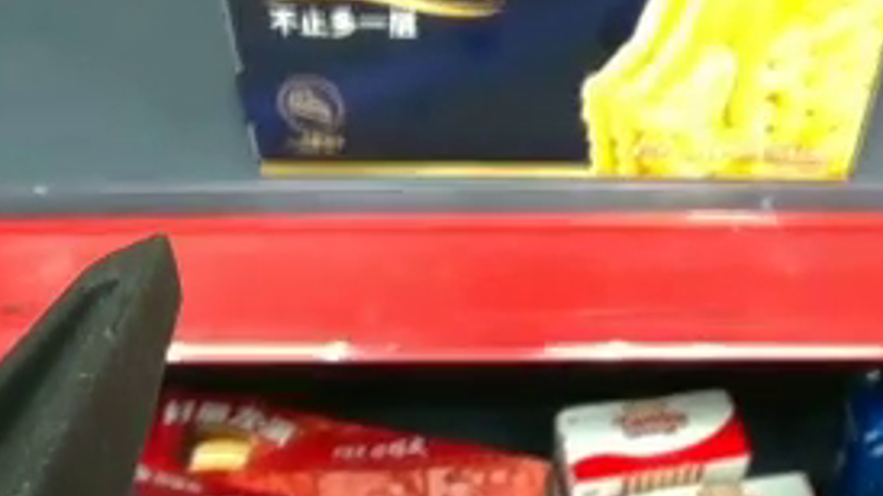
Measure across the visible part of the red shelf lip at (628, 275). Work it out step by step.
Actual span ≈ 4.3 cm
Opposite edges: (628, 212), (629, 357)
Span in the image = sqrt((629 - 628)^2 + (357 - 212)^2) = 145 px
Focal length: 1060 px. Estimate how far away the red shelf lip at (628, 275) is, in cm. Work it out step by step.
Depth = focal length * actual span / span in the image = 1060 * 4.3 / 145 = 31.4 cm
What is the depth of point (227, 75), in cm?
32.5
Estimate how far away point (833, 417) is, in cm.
66.7
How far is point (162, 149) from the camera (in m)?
0.30
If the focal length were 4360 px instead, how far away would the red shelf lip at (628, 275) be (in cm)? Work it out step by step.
Depth = focal length * actual span / span in the image = 4360 * 4.3 / 145 = 129.3 cm
